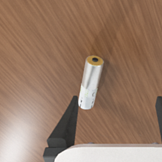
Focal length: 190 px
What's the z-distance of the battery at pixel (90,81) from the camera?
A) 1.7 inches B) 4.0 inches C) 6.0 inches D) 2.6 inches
C
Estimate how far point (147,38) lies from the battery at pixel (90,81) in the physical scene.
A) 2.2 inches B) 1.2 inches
A
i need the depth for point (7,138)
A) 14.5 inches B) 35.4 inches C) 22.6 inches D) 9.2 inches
D
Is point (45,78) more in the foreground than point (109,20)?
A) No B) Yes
A
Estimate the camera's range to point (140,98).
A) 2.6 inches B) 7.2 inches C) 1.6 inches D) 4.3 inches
B
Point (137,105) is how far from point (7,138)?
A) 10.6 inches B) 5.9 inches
B
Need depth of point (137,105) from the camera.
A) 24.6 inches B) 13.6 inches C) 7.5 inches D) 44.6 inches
C
